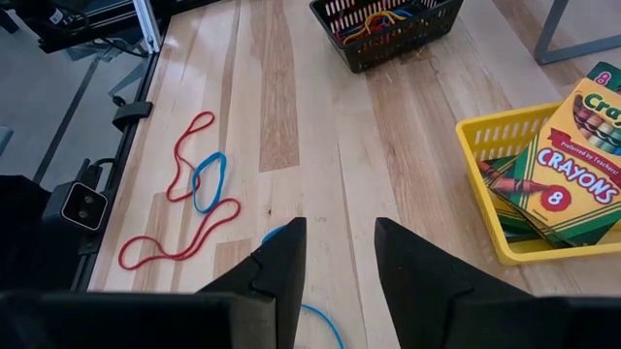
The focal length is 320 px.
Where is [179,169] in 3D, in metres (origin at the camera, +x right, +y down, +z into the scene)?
(-0.158, -0.008, 0.376)

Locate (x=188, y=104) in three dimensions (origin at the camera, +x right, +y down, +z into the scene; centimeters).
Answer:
(-17.1, -10.1, 43.9)

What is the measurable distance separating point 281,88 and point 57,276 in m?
0.332

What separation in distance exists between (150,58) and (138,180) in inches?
10.24

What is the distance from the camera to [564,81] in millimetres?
309

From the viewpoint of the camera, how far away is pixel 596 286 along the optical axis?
0.218m

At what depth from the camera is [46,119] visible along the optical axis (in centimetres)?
208.2

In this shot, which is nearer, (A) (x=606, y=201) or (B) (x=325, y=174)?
(A) (x=606, y=201)

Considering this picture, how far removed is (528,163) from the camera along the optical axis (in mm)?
218

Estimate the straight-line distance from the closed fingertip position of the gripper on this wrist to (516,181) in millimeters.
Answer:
173

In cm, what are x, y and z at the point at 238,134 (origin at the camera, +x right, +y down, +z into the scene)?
(-8.8, -5.1, 38.3)

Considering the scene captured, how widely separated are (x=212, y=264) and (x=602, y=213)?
0.307m

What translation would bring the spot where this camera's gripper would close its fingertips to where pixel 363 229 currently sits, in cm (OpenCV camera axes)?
(3.6, 2.9, 17.2)

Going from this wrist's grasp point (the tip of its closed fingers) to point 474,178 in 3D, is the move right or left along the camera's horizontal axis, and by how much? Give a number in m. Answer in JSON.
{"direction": "right", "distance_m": 0.105}

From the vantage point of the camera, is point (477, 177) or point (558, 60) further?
point (558, 60)

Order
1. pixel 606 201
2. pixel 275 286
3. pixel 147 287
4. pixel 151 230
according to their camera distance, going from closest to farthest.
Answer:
pixel 275 286 < pixel 606 201 < pixel 147 287 < pixel 151 230

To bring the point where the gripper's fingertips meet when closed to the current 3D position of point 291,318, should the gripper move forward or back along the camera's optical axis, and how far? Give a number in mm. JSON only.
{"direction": "back", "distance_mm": 34}

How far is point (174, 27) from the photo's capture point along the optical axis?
0.569m

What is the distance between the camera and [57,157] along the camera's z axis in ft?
5.417

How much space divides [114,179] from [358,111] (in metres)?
0.314

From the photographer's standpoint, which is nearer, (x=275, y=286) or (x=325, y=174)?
(x=275, y=286)

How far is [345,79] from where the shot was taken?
0.386m

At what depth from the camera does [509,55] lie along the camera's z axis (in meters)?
0.343

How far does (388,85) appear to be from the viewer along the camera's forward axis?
0.364 metres

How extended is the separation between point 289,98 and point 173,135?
161 millimetres

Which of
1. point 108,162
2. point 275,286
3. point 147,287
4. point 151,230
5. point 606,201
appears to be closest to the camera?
point 275,286

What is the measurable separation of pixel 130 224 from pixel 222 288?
34.8cm
